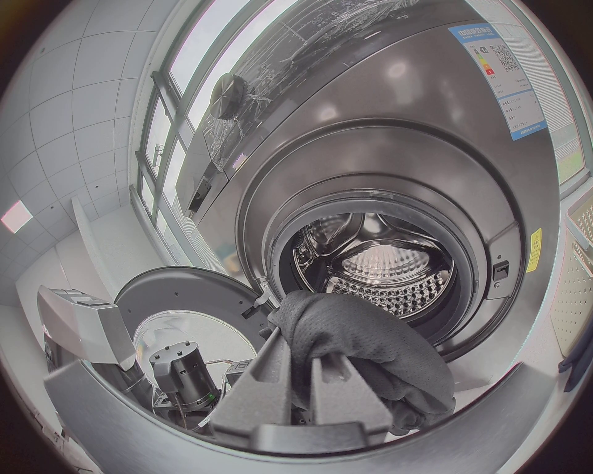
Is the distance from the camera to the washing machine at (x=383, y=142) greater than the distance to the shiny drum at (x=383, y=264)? No.
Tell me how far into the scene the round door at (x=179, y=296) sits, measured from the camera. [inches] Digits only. 10.1
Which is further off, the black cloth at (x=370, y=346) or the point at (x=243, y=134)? point at (x=243, y=134)
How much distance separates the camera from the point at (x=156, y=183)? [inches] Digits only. 80.3
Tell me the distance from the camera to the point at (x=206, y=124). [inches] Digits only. 7.6
